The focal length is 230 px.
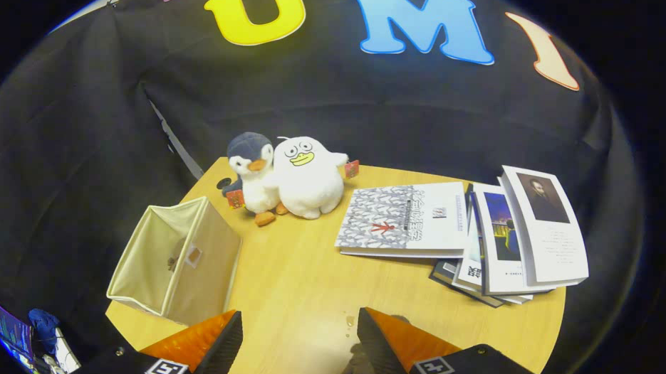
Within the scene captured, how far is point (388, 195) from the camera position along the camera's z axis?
49.4 cm

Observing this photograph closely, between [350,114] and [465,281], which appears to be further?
[350,114]

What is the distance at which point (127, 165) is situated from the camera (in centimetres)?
70.4

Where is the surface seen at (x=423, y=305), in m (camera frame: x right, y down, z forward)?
(0.171, 0.230, 0.344)

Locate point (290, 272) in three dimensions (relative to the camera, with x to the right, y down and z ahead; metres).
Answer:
(-0.085, 0.199, 0.439)

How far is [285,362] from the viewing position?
0.940ft

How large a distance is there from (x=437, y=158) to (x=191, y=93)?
0.889 m

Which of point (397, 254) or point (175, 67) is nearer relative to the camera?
point (397, 254)

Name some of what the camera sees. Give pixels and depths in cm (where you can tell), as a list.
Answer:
- beige fabric storage box (177, 264)
- white duck (307, 177): 47.6 cm
- patterned book (402, 220): 42.4 cm
- penguin (253, 175): 48.0 cm
- round wooden table (301, 278): 42.6 cm

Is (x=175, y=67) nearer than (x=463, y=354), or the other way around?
(x=463, y=354)

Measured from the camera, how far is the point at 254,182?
1.626 ft

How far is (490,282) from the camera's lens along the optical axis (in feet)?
0.877

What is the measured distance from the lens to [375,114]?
0.628 metres

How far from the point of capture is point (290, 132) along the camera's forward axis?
755mm

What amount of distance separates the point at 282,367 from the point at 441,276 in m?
0.341

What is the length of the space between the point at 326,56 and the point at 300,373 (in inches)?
31.79

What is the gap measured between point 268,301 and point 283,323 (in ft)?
0.208

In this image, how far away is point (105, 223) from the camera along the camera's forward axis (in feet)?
2.039
